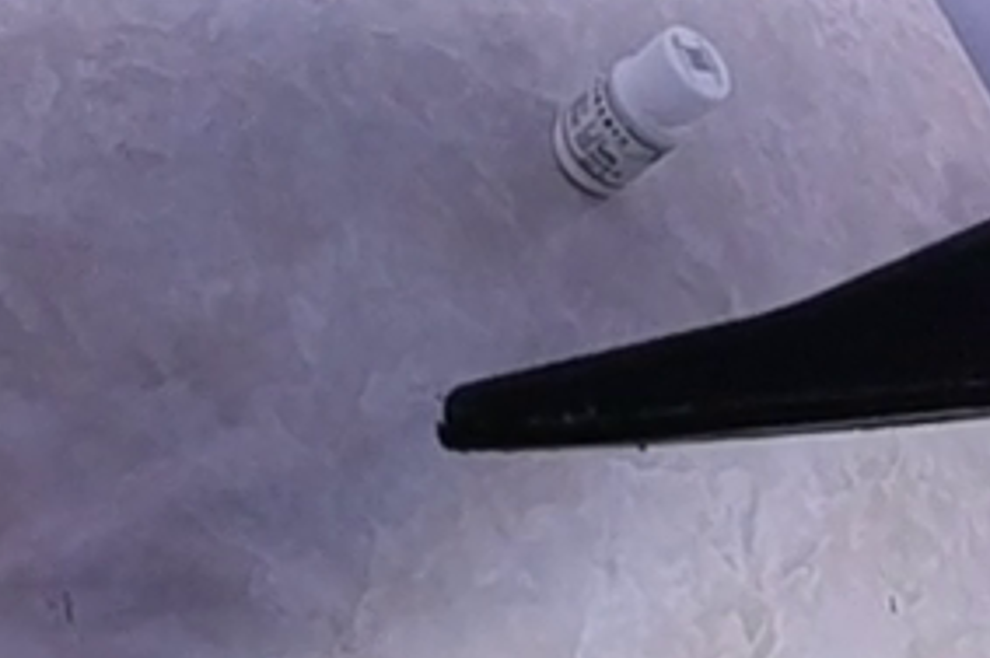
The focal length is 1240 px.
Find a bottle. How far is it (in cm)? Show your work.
Position in the image: (638, 113)
Edge pixels: (563, 171), (716, 48)
Span in pixels = √((716 − 563)² + (171 − 48)²) = 196 px
Actual span ≈ 5.7 cm
Distance = focal length × actual span ÷ span in pixels = 1240 × 5.7 ÷ 196 = 36.1 cm
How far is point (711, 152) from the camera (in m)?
0.417
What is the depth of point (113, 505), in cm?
22.8
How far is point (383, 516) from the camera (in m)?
0.271
